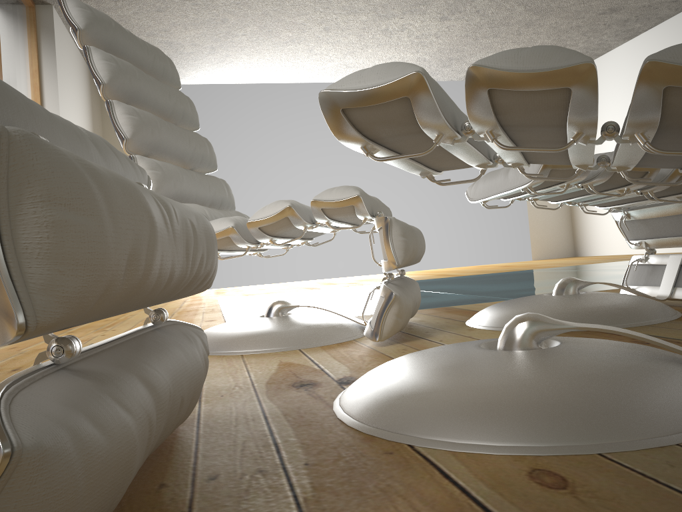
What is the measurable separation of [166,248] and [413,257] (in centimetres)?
102

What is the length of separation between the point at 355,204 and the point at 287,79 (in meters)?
6.11

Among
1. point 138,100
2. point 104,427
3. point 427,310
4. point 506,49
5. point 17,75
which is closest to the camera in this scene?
point 104,427

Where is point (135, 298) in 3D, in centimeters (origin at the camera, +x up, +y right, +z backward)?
(-5, -16, -47)

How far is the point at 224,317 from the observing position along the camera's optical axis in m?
2.59

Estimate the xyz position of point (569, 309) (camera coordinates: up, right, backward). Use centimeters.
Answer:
(-17, 56, -144)

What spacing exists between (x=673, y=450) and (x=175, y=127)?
5.05ft

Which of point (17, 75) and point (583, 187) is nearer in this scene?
point (583, 187)

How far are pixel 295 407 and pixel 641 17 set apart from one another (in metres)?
6.62

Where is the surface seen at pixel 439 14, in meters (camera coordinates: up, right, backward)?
(2.11, 0.93, -5.58)

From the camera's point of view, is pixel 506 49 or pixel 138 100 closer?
pixel 138 100

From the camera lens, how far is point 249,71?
6.76 metres

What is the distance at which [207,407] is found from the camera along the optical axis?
35.7 inches

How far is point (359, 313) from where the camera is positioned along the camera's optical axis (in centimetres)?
228

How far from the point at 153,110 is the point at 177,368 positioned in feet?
4.26

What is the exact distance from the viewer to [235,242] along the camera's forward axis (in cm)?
147

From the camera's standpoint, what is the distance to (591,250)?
7.70m

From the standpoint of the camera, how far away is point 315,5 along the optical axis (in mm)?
5155

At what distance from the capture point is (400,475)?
21.9 inches

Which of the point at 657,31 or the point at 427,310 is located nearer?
the point at 427,310

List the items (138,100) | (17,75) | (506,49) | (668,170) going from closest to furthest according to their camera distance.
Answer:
(668,170) → (138,100) → (17,75) → (506,49)

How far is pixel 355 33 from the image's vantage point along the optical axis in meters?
5.87

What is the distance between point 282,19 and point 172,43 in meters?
1.16
